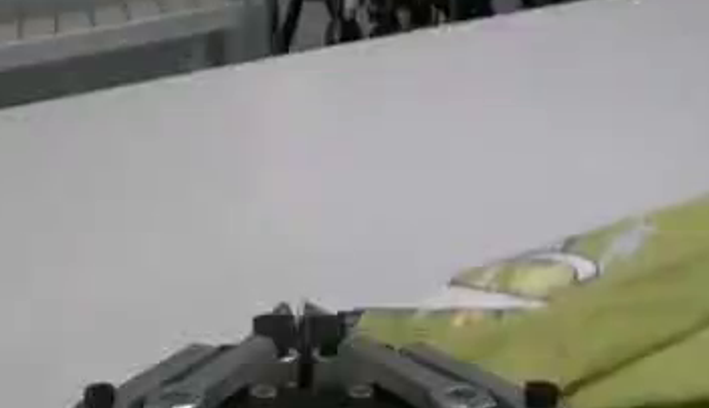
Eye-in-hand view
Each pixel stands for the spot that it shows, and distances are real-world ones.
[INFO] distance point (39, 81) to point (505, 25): 97.3 cm.
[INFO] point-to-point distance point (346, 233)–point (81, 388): 16.8 cm.
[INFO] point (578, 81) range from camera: 57.3 cm.
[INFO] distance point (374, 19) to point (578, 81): 68.2 cm.
